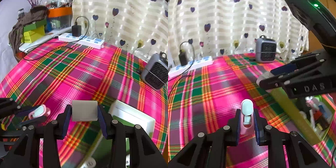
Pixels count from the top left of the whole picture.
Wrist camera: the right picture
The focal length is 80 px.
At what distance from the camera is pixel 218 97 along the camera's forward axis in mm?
212

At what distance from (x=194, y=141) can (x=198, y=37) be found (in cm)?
67.7

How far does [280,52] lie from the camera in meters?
0.85

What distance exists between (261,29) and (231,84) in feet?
2.11

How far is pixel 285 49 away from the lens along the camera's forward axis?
0.80 metres

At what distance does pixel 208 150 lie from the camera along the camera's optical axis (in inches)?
1.93

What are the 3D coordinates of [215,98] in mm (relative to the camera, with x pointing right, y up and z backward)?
(-98, -39, -207)

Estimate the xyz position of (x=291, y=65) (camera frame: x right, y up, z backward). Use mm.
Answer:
(73, 34, -141)

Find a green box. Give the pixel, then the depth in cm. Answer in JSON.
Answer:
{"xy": [294, 112], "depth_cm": 16.7}

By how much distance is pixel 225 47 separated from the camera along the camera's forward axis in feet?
1.90

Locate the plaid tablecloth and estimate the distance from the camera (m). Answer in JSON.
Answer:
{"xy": [199, 99], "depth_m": 0.196}

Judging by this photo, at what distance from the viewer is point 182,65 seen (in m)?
0.30

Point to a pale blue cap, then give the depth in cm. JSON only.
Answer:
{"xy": [246, 112], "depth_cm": 10.4}

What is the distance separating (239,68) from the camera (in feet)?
1.17

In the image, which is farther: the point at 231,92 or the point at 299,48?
the point at 299,48

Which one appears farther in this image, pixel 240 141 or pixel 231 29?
pixel 231 29

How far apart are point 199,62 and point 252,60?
282 mm

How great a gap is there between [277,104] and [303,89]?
0.16 metres

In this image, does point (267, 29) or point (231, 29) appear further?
point (267, 29)

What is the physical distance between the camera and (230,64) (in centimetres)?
38.6

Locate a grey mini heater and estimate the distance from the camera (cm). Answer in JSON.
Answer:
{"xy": [266, 51], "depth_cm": 39.0}
